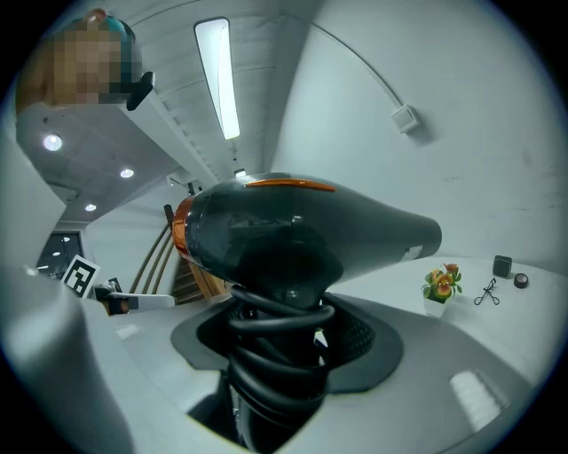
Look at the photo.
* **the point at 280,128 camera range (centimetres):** 142.0
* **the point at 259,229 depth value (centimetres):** 7.1
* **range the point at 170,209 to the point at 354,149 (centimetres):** 422.8
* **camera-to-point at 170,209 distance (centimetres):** 302.5
